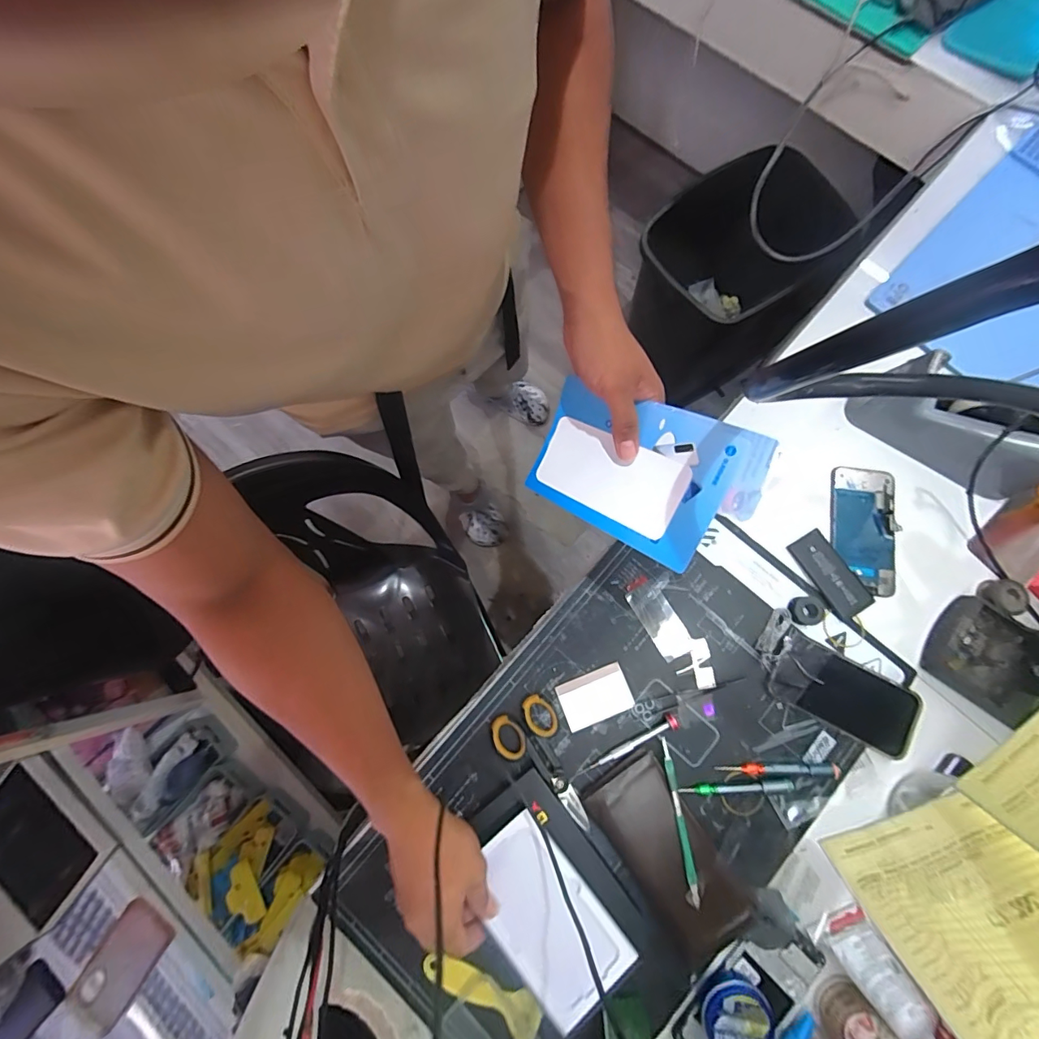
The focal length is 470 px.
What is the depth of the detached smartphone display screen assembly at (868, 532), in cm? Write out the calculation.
Edge pixels: (877, 471), (874, 597)
Physical size across the view ≈ 14.7 cm
Size in the image = √((877 − 874)² + (597 − 471)²) = 126 px
Depth = focal length × physical size / size in the image = 470 × 14.7 / 126 = 54.8 cm
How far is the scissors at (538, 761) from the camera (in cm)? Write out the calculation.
Edge pixels: (538, 694), (580, 828)
Physical size across the view ≈ 14.6 cm
Size in the image = √((580 − 538)² + (828 − 694)²) = 140 px
Depth = focal length × physical size / size in the image = 470 × 14.6 / 140 = 49.0 cm
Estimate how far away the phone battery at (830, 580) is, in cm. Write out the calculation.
Edge pixels: (801, 536), (860, 613)
Physical size across the view ≈ 10.9 cm
Size in the image = √((860 − 801)² + (613 − 536)²) = 97 px
Depth = focal length × physical size / size in the image = 470 × 10.9 / 97 = 52.8 cm
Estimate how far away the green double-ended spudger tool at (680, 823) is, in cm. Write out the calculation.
Edge pixels: (666, 739), (696, 909)
Physical size across the view ≈ 17.2 cm
Size in the image = √((696 − 666)² + (909 − 739)²) = 173 px
Depth = focal length × physical size / size in the image = 470 × 17.2 / 173 = 46.7 cm
